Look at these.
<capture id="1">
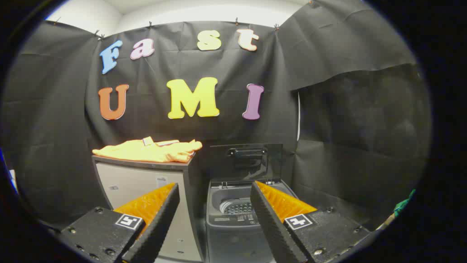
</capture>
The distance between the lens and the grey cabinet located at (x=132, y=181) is 375 mm.
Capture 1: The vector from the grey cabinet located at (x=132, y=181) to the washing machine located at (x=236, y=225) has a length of 391 mm.
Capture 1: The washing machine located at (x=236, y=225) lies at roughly 396 mm from the camera.
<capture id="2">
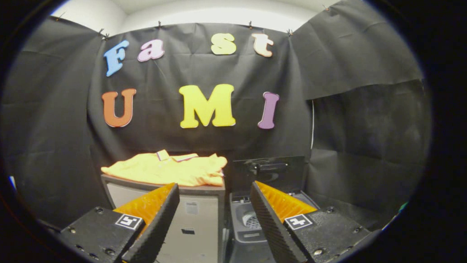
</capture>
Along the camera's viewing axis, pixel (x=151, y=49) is 820 mm out.
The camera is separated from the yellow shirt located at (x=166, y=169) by 435 mm.
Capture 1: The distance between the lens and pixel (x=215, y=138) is 1054 mm.
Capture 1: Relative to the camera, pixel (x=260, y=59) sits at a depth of 1017 mm.
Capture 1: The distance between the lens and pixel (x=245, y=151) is 680 mm.
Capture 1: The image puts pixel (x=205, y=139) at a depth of 1043 mm.
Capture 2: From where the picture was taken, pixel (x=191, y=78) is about 899 mm away.
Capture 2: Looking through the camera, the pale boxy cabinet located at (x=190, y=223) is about 349 mm away.
